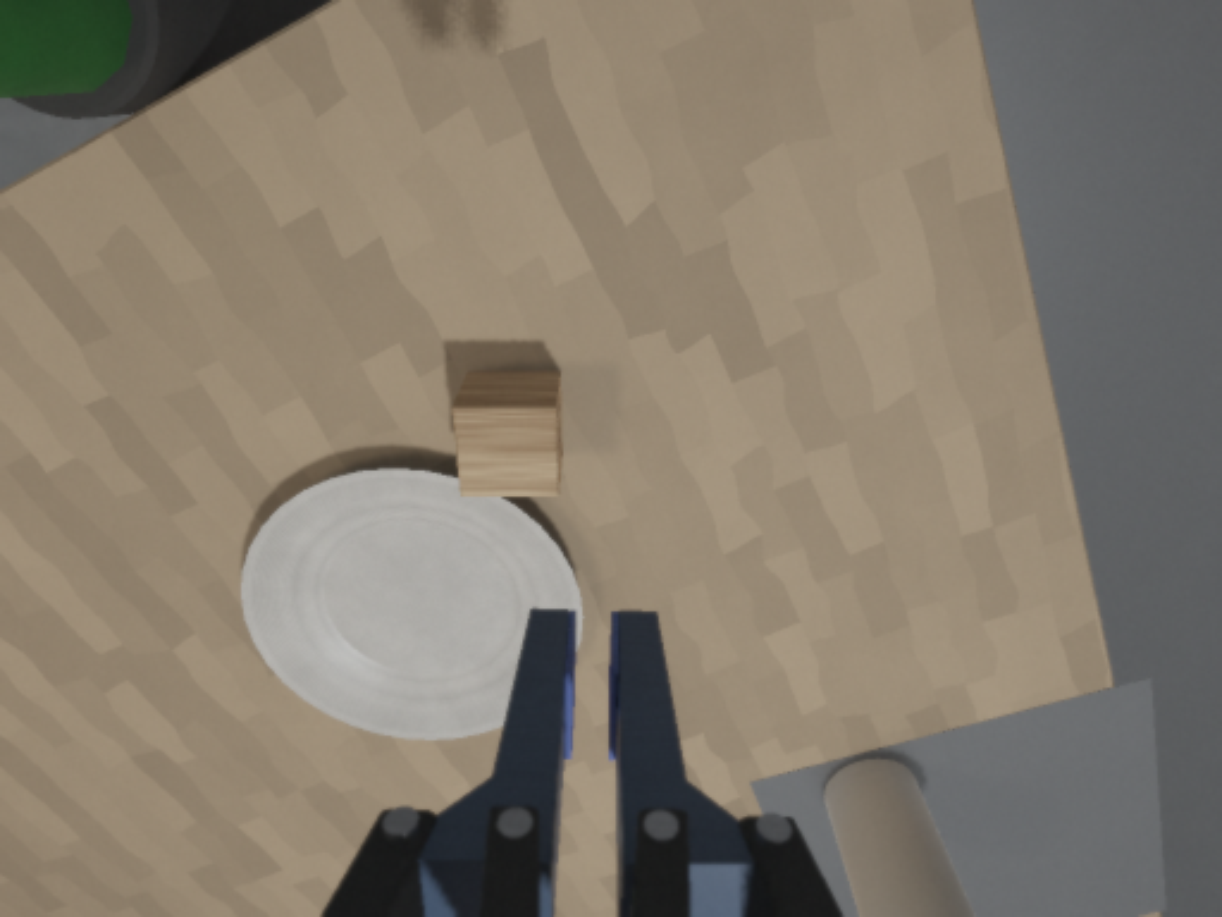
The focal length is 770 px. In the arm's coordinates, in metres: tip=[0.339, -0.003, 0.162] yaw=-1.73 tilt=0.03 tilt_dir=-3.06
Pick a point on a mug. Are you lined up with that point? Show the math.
Mug: at (891, 844)
Where the gripper would land: (597, 299)
Offset right in the image ≈ 0.190 m
Offset up in the image ≈ -0.323 m
Image right, in the arm's axes = (cos(yaw), sin(yaw)) = (cos(-1.73), sin(-1.73)) = (-0.159, -0.987)
Image up, in the arm's axes = (-sin(yaw), cos(yaw)) = (0.987, -0.159)
Move = offset right × image right + offset up × image up = 0.190 × (-0.159, -0.987) + (-0.323) × (0.987, -0.159) = (-0.349, -0.136) m
New position = tip + move = (0.339, -0.003) + (-0.349, -0.136) = (-0.010, -0.139) m
Length of the move = √((-0.349)² + (-0.136)²) = 0.375 m
Lined up (within 0.02 m)? 0.375 ≥ 0.02, so no
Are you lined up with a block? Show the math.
Block: at (509, 433)
Where the gripper would land: (597, 299)
Offset right in the image ≈ -0.041 m
Offset up in the image ≈ -0.052 m
Image right, in the arm's axes = (cos(yaw), sin(yaw)) = (cos(-1.73), sin(-1.73)) = (-0.159, -0.987)
Image up, in the arm's axes = (-sin(yaw), cos(yaw)) = (0.987, -0.159)
Move = offset right × image right + offset up × image up = -0.041 × (-0.159, -0.987) + (-0.052) × (0.987, -0.159) = (-0.045, 0.049) m
New position = tip + move = (0.339, -0.003) + (-0.045, 0.049) = (0.294, 0.046) m
Length of the move = √((-0.045)² + 0.049²) = 0.067 m
Lined up (within 0.02 m)? 0.067 ≥ 0.02, so no
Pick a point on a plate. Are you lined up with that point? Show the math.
Plate: at (402, 600)
Where the gripper would land: (597, 299)
Offset right in the image ≈ -0.115 m
Offset up in the image ≈ -0.187 m
Image right, in the arm's axes = (cos(yaw), sin(yaw)) = (cos(-1.73), sin(-1.73)) = (-0.159, -0.987)
Image up, in the arm's axes = (-sin(yaw), cos(yaw)) = (0.987, -0.159)
Move = offset right × image right + offset up × image up = -0.115 × (-0.159, -0.987) + (-0.187) × (0.987, -0.159) = (-0.166, 0.143) m
New position = tip + move = (0.339, -0.003) + (-0.166, 0.143) = (0.173, 0.140) m
Length of the move = √((-0.166)² + 0.143²) = 0.219 m
Lined up (within 0.02 m)? 0.219 ≥ 0.02, so no
